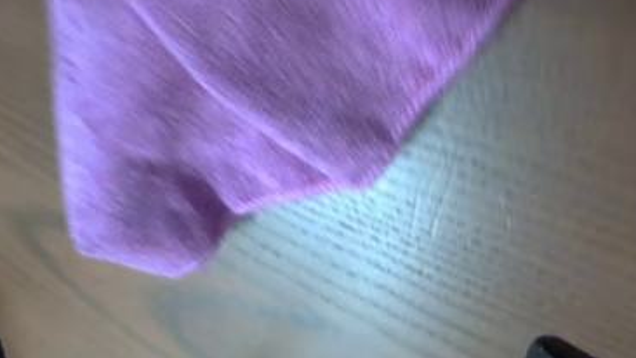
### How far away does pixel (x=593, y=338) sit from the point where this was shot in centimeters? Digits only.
18.3

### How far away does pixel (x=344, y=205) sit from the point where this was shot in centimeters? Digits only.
19.8

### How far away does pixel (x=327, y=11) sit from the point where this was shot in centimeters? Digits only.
13.4

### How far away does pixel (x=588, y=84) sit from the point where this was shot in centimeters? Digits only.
15.0

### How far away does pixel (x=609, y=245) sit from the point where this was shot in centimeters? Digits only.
16.8

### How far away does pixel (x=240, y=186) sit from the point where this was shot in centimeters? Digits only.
20.1

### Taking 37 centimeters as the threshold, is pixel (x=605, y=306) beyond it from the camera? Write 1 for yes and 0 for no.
0

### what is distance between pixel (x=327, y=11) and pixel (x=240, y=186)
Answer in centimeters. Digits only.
8.5

